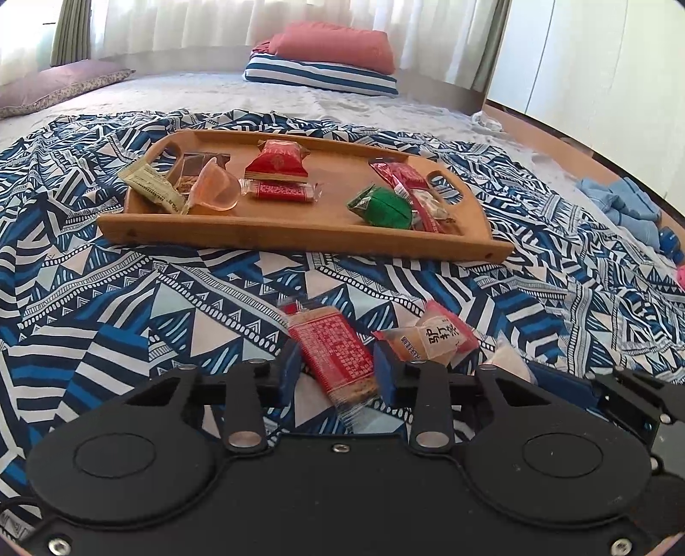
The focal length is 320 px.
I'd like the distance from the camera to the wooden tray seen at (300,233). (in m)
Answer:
around 0.241 meters
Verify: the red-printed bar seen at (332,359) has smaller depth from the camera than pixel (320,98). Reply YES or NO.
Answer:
YES
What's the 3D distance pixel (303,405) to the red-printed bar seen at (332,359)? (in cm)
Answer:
around 3.0 centimeters
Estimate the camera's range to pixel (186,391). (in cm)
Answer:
around 7.5 centimeters
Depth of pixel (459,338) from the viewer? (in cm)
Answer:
around 17.8 centimeters
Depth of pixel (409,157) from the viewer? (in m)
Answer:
around 0.468 meters
